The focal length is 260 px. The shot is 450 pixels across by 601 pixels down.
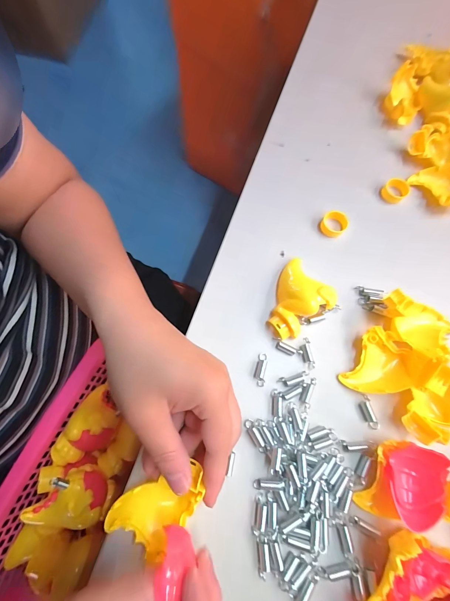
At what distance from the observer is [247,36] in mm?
655

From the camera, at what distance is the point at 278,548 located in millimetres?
192

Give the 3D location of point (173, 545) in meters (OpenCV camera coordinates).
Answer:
(-0.031, 0.145, 0.157)

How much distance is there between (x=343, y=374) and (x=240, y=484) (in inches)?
4.87

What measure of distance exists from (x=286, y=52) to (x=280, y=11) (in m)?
0.084

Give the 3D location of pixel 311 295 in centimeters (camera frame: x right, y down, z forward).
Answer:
(7.5, -0.5, 23.0)

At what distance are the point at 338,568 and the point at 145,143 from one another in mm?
1755

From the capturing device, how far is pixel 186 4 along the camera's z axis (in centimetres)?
68.9

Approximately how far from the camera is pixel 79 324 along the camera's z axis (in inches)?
12.89

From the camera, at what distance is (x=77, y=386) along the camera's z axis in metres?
0.304

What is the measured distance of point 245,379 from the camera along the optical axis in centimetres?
23.3

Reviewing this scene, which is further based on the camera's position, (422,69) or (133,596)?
(422,69)

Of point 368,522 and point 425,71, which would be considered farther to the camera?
point 425,71

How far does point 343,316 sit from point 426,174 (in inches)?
7.66

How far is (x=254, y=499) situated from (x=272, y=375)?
9.4 cm

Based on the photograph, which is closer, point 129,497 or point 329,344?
point 129,497

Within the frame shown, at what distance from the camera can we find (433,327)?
0.242 m

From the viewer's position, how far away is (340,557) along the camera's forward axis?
194 mm

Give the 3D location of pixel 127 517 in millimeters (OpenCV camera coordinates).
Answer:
(-70, 156, 191)

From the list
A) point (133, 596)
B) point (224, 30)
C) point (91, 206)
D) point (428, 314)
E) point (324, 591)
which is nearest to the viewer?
point (133, 596)

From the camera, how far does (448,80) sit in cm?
32.2

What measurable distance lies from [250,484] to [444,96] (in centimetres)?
44.8

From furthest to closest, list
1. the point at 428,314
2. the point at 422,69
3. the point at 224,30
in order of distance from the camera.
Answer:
the point at 224,30, the point at 422,69, the point at 428,314
